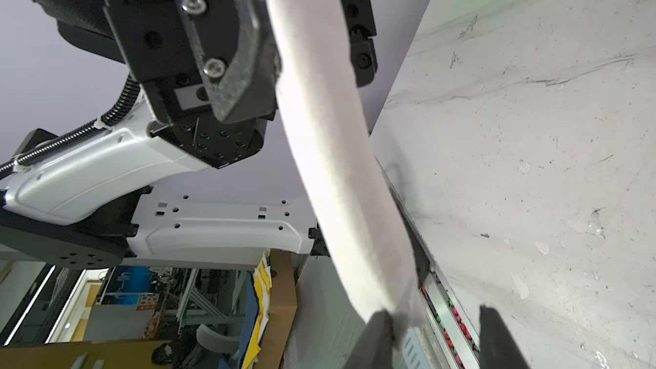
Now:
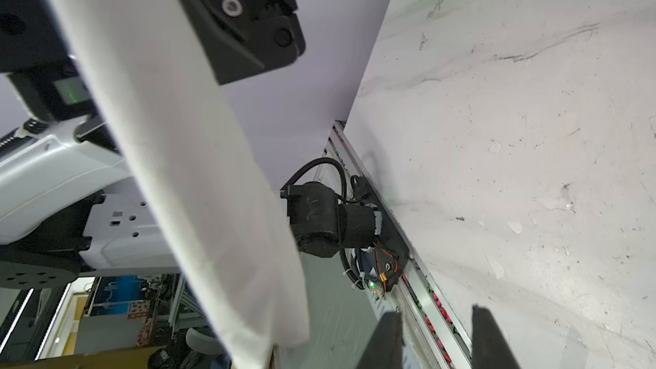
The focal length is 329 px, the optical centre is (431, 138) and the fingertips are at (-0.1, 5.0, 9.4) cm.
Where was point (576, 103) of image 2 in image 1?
[609, 129]
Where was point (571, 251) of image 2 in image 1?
[600, 276]
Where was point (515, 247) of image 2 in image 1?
[541, 268]
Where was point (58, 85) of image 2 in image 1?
[177, 92]
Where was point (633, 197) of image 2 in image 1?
out of view
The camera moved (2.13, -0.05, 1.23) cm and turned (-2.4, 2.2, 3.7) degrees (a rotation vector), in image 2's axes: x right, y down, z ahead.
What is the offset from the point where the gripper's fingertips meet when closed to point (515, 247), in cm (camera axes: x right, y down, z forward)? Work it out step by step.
In image 1: (541, 268)
Lens distortion: small
With the camera's turn undone = (541, 268) rotated by (2.4, -2.2, -3.7) degrees = (533, 244)
Shift in x = 533 - 515 = 18 px
Pixels from centre = 533 - 431 = 102 px
Depth = (focal length · move right - pixels from centre · move ahead) / shift = (329 · 2.13 - 102 · 1.23) / 18 = (700.77 - 125.46) / 18 = 575.31 / 18 = 32.0 cm
Right of the camera ≈ 8.1 cm
Down from the camera ≈ 10.0 cm
Offset = (right, down, depth) - fingertips = (8.1, 10.0, 32.0) - (-0.1, 5.0, 9.4) = (8.2, 5.0, 22.6) cm
If I closed now, would that point be between the fingertips? no
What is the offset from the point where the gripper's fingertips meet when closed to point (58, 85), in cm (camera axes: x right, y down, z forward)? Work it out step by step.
In image 1: (177, 92)
Lens distortion: small
With the camera's turn undone = (177, 92) rotated by (2.4, -2.2, -3.7) degrees = (152, 94)
Shift in x = 152 - 58 = 94 px
Pixels from centre = 152 - 431 = -279 px
Depth = (focal length · move right - pixels from centre · move ahead) / shift = (329 · 2.13 - (-279) · 1.23) / 94 = (700.77 - (-343.17)) / 94 = 1043.94 / 94 = 11.1 cm
Right of the camera = (x - centre x) · depth / focal length = (58 - 431) · 11.1 / 329 = -12.6 cm
Down from the camera = (y - centre y) · depth / focal length = (85 - 138) · 11.1 / 329 = -1.8 cm
Offset = (right, down, depth) - fingertips = (-12.6, -1.8, 11.1) - (-0.1, 5.0, 9.4) = (-12.5, -6.8, 1.7) cm
If I closed now, would that point be between the fingertips? no
